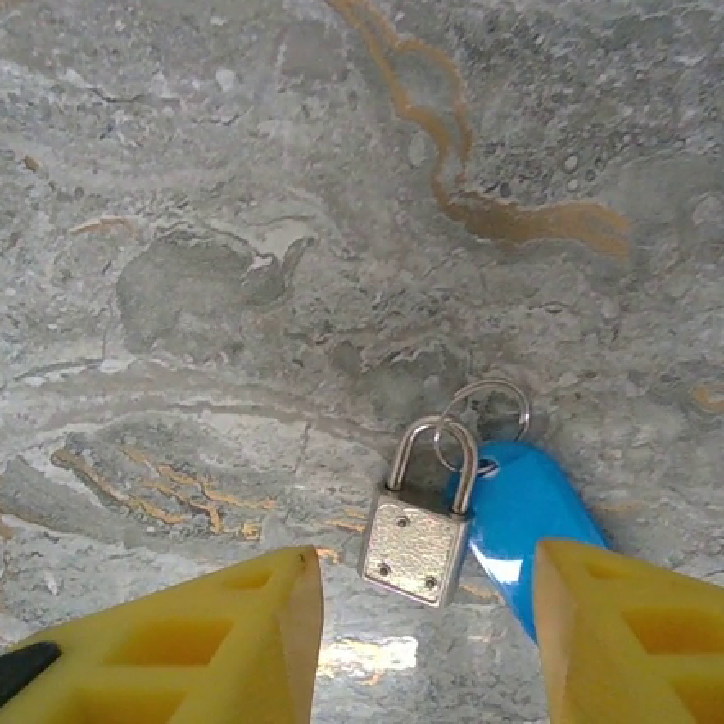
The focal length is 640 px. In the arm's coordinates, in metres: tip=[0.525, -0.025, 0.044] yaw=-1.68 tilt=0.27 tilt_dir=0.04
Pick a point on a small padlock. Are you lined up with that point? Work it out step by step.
Small padlock: pixel (416, 544)
Spot straight below the gripper: (432, 519)
Offset right in the picture ~ -0.002 m
Offset up in the picture ~ -0.005 m
Picture right, in the arm's axes = (cos(yaw), sin(yaw)) = (cos(-1.68), sin(-1.68)) = (-0.109, -0.994)
Picture up, in the arm's axes = (-sin(yaw), cos(yaw)) = (0.994, -0.109)
Move = offset right * picture right + offset up * picture up = -0.002 * (-0.109, -0.994) + (-0.005) * (0.994, -0.109) = (-0.005, 0.003) m
Target = tip + move = (0.525, -0.025) + (-0.005, 0.003) = (0.520, -0.022) m
Distance to move = sqrt((-0.005)**2 + 0.003**2) = 0.006 m
Lined up (within 0.02 m)? 0.006 < 0.02, so yes
